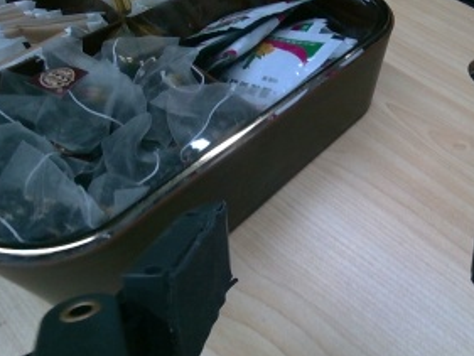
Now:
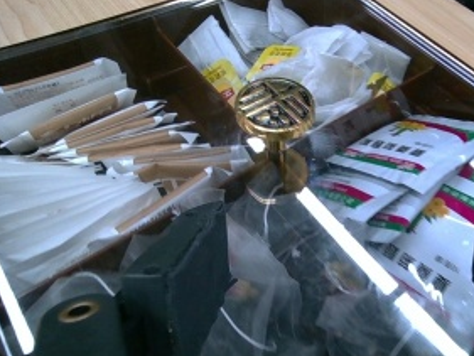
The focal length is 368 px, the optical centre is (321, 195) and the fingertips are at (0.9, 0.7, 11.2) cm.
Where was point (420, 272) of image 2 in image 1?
[251, 90]
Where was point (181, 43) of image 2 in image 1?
out of view
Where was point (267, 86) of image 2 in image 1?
out of view
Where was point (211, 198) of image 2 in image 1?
[71, 46]
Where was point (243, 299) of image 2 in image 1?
[95, 100]
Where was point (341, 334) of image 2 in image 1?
[174, 111]
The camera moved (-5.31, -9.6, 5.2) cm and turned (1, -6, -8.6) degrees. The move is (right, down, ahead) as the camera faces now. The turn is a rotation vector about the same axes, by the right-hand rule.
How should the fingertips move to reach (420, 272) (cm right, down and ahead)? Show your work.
Match in image 1: (251, 90)
Lens distortion: small
Corrected for the turn = (251, 90) rotated by (-1, 6, 8.6) degrees = (306, 92)
Parallax in y = 92 - 272 = -180 px
Pixels from centre = 92 - 195 = -103 px
Depth = (focal length * move down - pixels from centre * move ahead) / parallax = (368 * (-9.6) - (-103) * 5.2) / (-180) = (-3532.8 - (-535.6)) / (-180) = -2997.2 / (-180) = 16.7 cm
Right of the camera = (x - centre x) * depth / focal length = (420 - 321) * 16.7 / 368 = 4.5 cm
Down from the camera = (y - centre y) * depth / focal length = (272 - 195) * 16.7 / 368 = 3.5 cm
From the fingertips = (right, down, depth) - fingertips = (4.5, 3.5, 16.7) - (0.9, 0.7, 11.2) = (3.6, 2.8, 5.5) cm
Between the fingers? no
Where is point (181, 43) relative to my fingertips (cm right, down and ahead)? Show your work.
Match in image 1: out of view, so can't triangulate
Depth by eye ~ 23.6 cm
Right of the camera ~ -9.1 cm
Down from the camera ~ -9.9 cm
From the fingertips = (right, down, depth) - fingertips = (-9.1, -9.9, 23.6) - (0.9, 0.7, 11.2) = (-10.0, -10.6, 12.4) cm
Between the fingers? no
